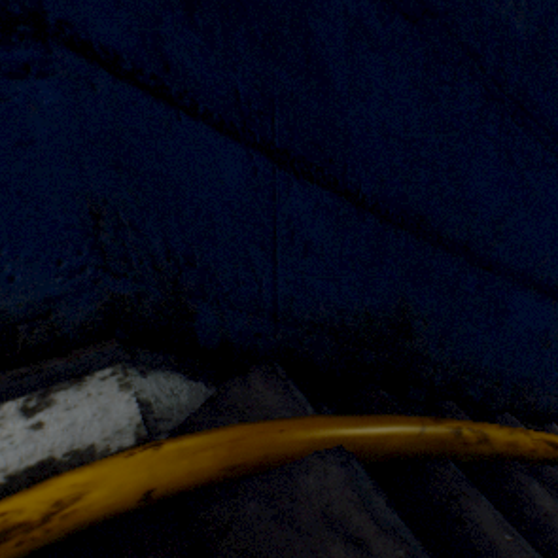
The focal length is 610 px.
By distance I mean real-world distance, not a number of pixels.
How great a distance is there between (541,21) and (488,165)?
26 centimetres

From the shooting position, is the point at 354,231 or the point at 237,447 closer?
the point at 237,447

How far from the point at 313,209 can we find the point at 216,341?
0.28m

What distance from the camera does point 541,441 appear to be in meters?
1.39

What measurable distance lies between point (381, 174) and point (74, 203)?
0.49m

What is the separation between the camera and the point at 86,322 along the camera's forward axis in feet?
2.93

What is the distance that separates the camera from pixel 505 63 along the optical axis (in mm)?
1024

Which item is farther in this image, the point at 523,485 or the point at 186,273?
the point at 523,485

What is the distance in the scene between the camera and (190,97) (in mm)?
798

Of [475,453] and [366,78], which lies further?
[475,453]

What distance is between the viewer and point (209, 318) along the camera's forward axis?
3.28ft

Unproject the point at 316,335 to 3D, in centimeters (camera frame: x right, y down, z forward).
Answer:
(8, 11, 114)

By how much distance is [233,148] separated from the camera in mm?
864

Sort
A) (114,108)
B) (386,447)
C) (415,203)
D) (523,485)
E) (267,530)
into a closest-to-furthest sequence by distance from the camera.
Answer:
(114,108), (267,530), (386,447), (415,203), (523,485)

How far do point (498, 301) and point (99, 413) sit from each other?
922 millimetres

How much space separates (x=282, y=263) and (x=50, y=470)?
467mm

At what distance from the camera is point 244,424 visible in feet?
2.99

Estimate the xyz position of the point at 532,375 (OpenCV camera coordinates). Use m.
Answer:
(0.72, 0.27, 1.66)

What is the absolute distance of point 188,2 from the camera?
29.1 inches

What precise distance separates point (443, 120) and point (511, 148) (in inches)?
8.0

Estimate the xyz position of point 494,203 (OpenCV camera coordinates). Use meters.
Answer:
(0.44, -0.15, 1.20)

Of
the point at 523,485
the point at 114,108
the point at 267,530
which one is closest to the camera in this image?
the point at 114,108

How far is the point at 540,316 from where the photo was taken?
1.51m
